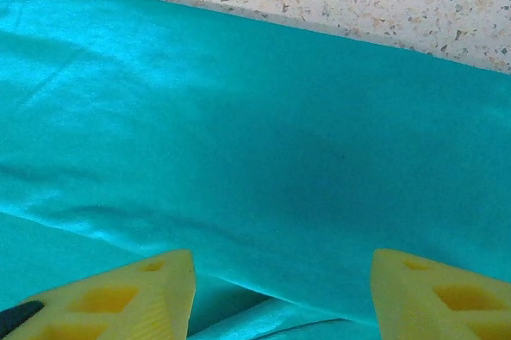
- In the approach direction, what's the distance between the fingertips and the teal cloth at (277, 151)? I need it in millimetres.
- 60 mm.
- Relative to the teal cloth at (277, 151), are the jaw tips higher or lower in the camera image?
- Lower.
